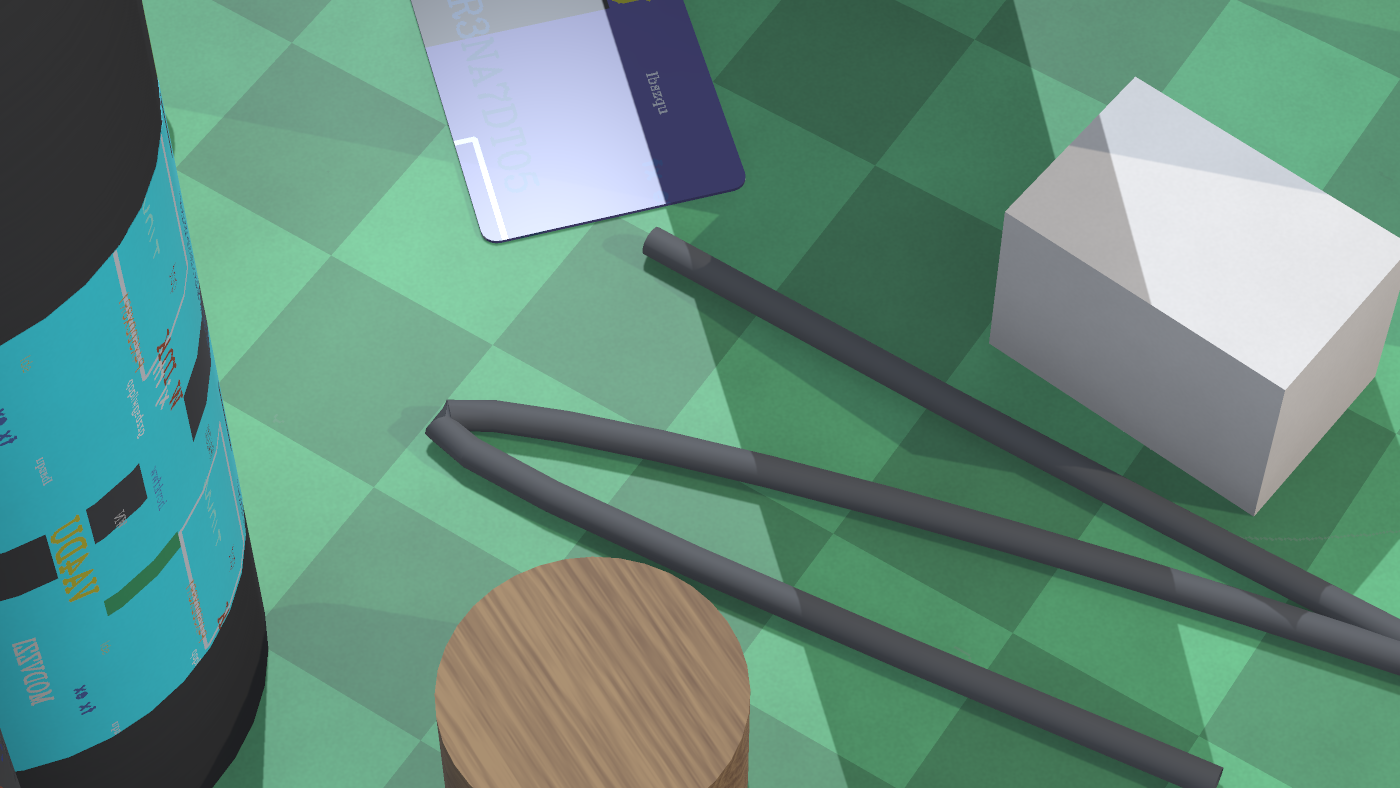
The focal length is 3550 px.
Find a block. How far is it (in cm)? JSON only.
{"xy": [1194, 293], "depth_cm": 63.9}
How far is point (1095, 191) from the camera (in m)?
0.651
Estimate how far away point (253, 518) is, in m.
0.662
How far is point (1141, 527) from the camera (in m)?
0.661
